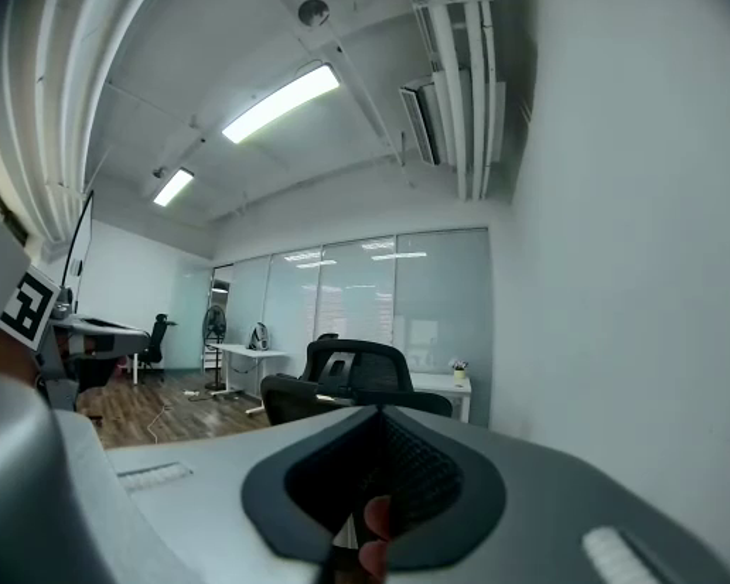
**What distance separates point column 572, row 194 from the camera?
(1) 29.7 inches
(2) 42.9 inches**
(1) 29.7 inches

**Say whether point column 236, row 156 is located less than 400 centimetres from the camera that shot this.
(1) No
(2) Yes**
(2) Yes

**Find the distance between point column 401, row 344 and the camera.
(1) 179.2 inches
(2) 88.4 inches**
(2) 88.4 inches

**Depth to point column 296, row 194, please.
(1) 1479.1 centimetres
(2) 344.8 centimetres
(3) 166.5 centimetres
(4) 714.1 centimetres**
(2) 344.8 centimetres

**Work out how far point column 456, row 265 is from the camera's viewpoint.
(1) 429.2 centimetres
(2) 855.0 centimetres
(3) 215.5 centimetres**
(3) 215.5 centimetres

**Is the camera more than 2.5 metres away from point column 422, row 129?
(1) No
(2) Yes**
(1) No

